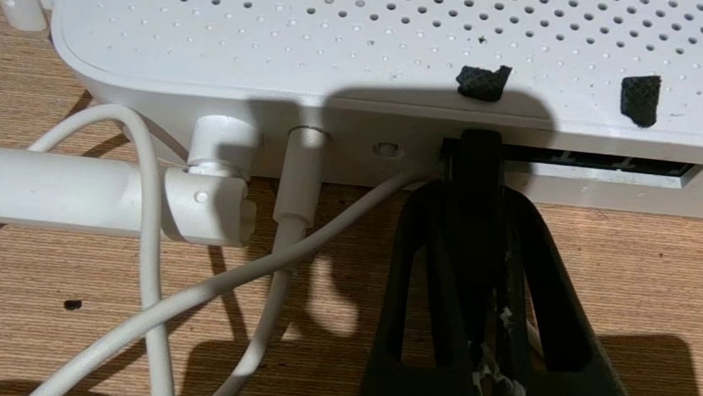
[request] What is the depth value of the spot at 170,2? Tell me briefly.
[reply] Maybe 0.111 metres.
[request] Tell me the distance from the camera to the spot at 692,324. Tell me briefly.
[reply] Around 0.115 metres.
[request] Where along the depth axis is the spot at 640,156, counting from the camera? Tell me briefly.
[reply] Somewhere near 0.102 metres.
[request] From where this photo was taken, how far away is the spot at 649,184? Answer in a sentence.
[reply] Its depth is about 0.112 metres.
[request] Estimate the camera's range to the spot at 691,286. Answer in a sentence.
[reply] The camera is 0.119 metres from the spot at 691,286.
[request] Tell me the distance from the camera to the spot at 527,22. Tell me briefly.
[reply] Close to 0.106 metres.
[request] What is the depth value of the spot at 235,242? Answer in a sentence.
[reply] I'd say 0.108 metres.
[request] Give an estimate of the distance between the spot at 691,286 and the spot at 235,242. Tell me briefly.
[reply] approx 0.102 metres
